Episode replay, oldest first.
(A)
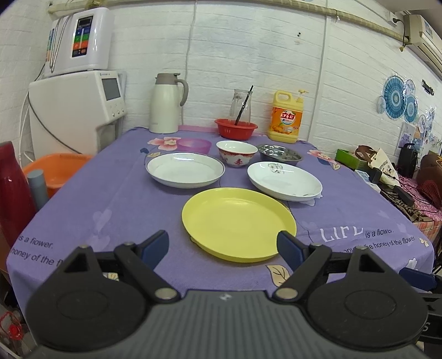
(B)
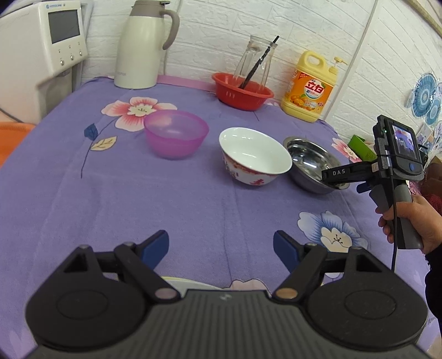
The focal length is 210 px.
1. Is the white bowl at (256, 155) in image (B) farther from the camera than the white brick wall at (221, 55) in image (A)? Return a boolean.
false
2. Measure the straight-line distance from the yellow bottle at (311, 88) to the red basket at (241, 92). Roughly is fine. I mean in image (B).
266 mm
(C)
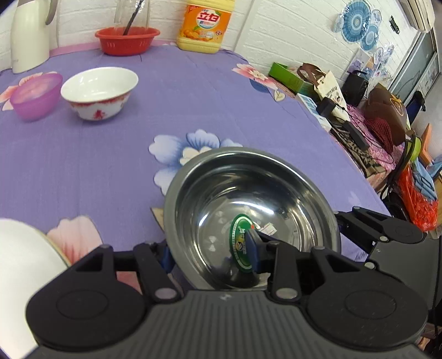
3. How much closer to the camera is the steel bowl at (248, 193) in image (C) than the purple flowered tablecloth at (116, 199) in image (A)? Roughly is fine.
164 mm
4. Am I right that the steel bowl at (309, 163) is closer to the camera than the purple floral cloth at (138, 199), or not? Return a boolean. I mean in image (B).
false
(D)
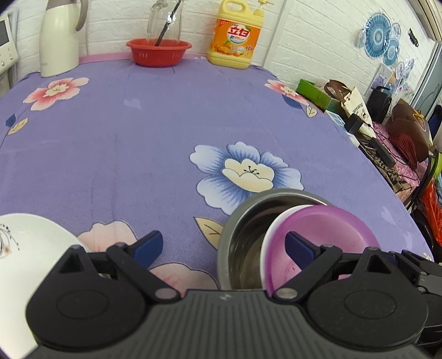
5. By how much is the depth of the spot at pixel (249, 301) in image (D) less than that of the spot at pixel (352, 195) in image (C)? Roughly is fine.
256 mm
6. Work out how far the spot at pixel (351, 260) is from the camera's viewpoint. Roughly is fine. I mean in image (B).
76 mm
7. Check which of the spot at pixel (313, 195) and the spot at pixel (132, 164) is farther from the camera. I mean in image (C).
the spot at pixel (132, 164)
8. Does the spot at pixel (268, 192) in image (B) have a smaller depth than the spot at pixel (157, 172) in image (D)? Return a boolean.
false
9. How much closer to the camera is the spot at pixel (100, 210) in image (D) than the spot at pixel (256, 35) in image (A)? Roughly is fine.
619 mm
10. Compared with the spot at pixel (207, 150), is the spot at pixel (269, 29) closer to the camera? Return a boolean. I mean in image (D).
false
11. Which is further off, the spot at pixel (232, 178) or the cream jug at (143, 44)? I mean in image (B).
the cream jug at (143, 44)
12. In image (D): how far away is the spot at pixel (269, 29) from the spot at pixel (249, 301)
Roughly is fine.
849 mm
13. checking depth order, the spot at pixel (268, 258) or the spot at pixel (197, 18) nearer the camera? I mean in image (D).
the spot at pixel (268, 258)
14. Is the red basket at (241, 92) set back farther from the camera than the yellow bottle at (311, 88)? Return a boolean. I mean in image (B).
false
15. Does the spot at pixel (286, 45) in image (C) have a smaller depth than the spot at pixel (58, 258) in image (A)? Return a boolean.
false
